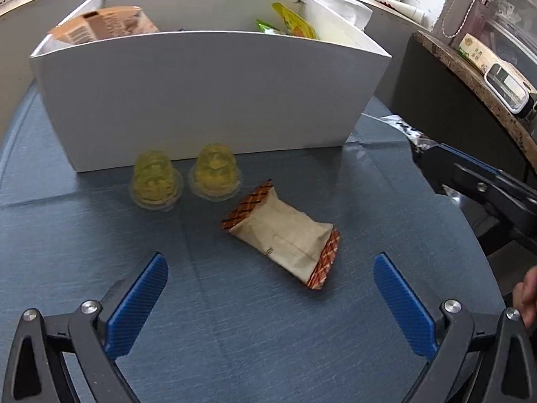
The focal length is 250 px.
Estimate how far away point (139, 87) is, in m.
0.144
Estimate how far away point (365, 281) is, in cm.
18.6
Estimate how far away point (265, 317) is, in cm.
15.5
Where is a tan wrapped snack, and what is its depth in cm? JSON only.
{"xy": [283, 234], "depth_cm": 17.5}
